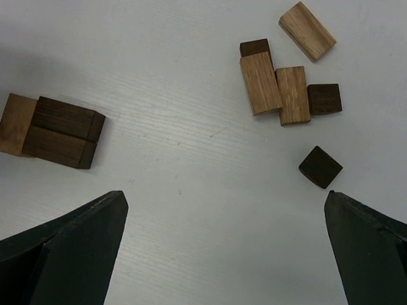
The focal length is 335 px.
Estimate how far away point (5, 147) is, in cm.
32.7
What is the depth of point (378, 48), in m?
0.363
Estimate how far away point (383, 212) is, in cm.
35.1
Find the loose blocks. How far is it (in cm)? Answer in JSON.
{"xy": [286, 90], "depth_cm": 34.6}
